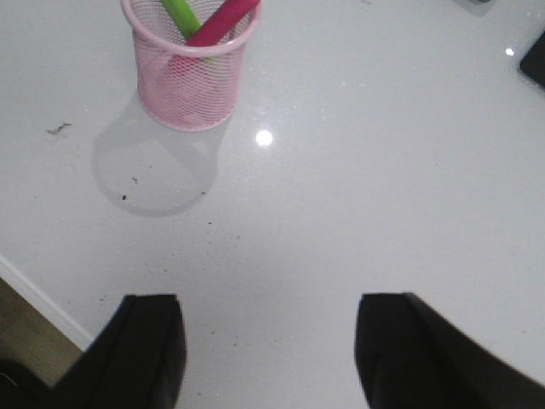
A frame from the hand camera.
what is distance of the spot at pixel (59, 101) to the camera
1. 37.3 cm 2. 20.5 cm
1
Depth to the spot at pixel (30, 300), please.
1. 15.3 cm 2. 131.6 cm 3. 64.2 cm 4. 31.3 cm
4
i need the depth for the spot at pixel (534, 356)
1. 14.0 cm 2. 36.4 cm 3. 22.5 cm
2
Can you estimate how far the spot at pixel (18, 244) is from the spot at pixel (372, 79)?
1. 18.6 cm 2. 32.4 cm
2
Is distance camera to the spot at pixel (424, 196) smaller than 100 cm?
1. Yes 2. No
1
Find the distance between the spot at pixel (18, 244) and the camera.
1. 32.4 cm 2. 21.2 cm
1
